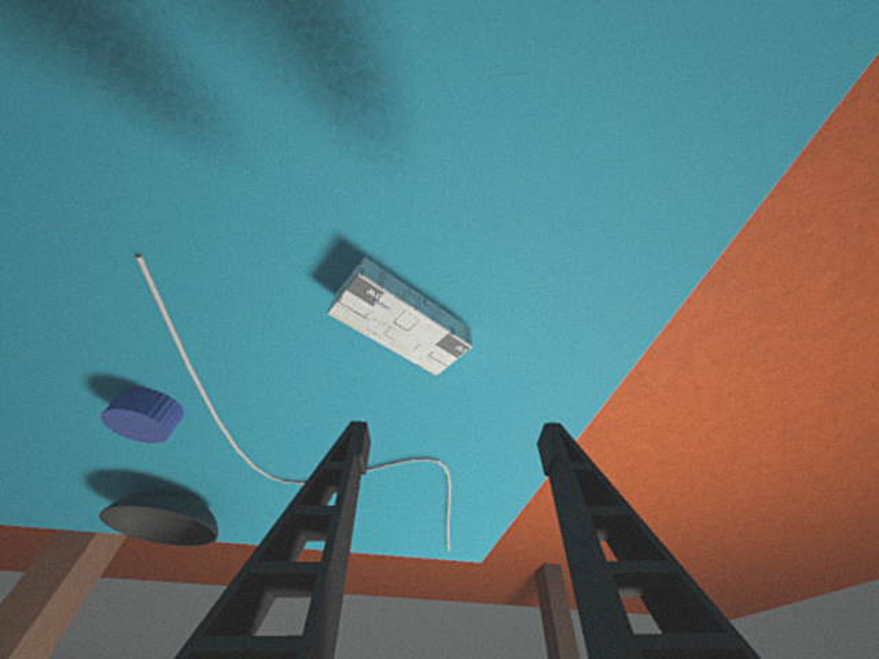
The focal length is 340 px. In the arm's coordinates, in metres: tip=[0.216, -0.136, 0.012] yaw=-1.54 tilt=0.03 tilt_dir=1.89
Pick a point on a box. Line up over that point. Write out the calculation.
Box: pixel (400, 317)
Going straight down, the gripper lands at: (453, 283)
Offset right in the picture ≈ -0.033 m
Offset up in the picture ≈ -0.014 m
Picture right, in the arm's axes = (cos(yaw), sin(yaw)) = (cos(-1.54), sin(-1.54)) = (0.031, -1.000)
Picture up, in the arm's axes = (-sin(yaw), cos(yaw)) = (1.000, 0.031)
Move = offset right × picture right + offset up × picture up = -0.033 × (0.031, -1.000) + (-0.014) × (1.000, 0.031) = (-0.015, 0.033) m
Goal = tip + move = (0.216, -0.136) + (-0.015, 0.033) = (0.201, -0.103) m
Distance to move = √((-0.015)² + 0.033²) = 0.036 m
Lined up before moving (within 0.02 m)? 0.036 ≥ 0.02, so no
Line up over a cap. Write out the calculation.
Cap: pixel (143, 415)
Going straight down, the gripper lands at: (453, 283)
Offset right in the picture ≈ -0.258 m
Offset up in the picture ≈ -0.125 m
Picture right, in the arm's axes = (cos(yaw), sin(yaw)) = (cos(-1.54), sin(-1.54)) = (0.031, -1.000)
Picture up, in the arm's axes = (-sin(yaw), cos(yaw)) = (1.000, 0.031)
Move = offset right × picture right + offset up × picture up = -0.258 × (0.031, -1.000) + (-0.125) × (1.000, 0.031) = (-0.133, 0.254) m
Goal = tip + move = (0.216, -0.136) + (-0.133, 0.254) = (0.083, 0.118) m
Distance to move = √((-0.133)² + 0.254²) = 0.287 m
Lined up before moving (within 0.02 m)? 0.287 ≥ 0.02, so no
